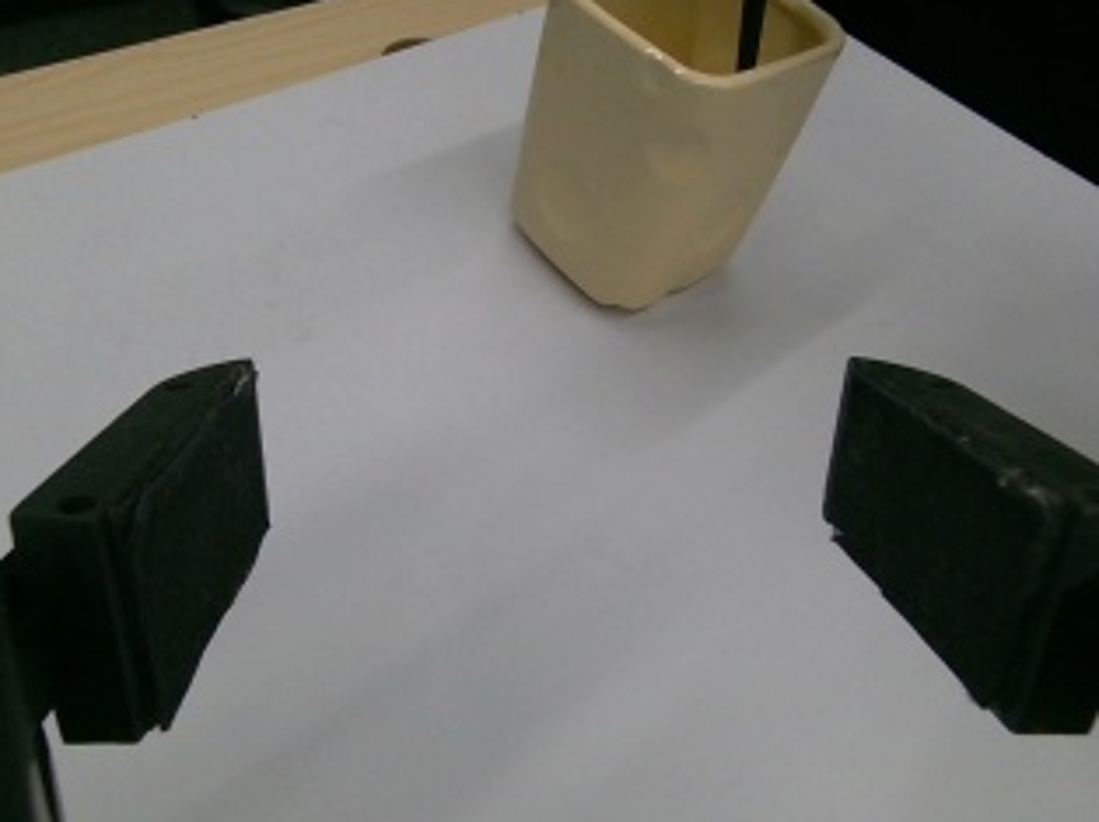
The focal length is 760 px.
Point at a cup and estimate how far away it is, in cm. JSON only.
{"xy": [663, 131], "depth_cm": 24.3}
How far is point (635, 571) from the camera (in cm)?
25.1
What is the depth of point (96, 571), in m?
0.067
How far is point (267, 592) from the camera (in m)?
0.231
